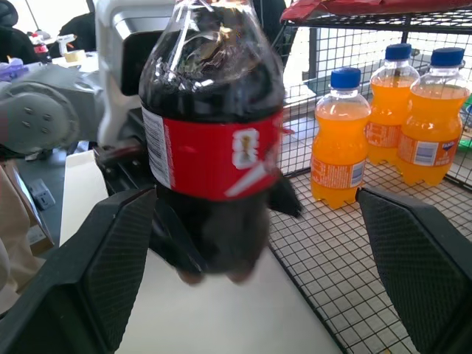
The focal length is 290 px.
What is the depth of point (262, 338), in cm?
24.4
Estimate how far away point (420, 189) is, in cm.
37.5
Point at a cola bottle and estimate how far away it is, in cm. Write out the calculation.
Pixel: (209, 187)
Edges: (146, 137), (279, 137)
Apparent span = 279 - 146 = 133 px
True span ≈ 5.6 cm
Distance from the camera = focal length * true span / apparent span = 290 * 5.6 / 133 = 12.2 cm
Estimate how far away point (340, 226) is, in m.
0.340
